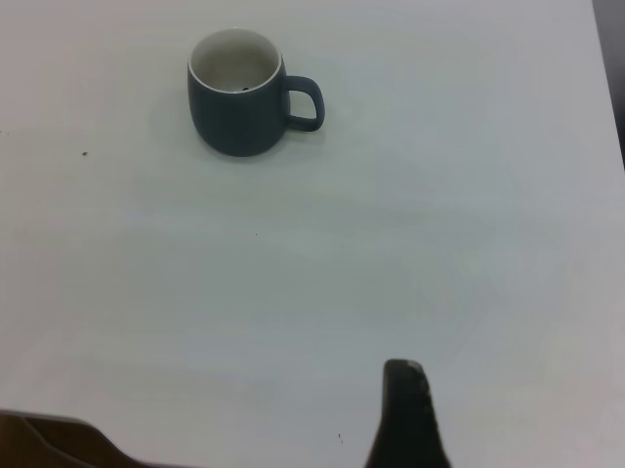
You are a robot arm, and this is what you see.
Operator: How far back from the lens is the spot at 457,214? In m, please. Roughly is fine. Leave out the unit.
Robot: 0.54
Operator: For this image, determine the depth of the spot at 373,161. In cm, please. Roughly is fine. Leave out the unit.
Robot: 56
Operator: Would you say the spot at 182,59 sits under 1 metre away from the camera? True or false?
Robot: true
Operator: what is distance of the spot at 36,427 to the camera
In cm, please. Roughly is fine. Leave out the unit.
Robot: 44
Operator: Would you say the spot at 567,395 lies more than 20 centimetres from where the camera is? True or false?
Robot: true
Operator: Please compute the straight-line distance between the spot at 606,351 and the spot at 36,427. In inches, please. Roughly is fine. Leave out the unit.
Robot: 17
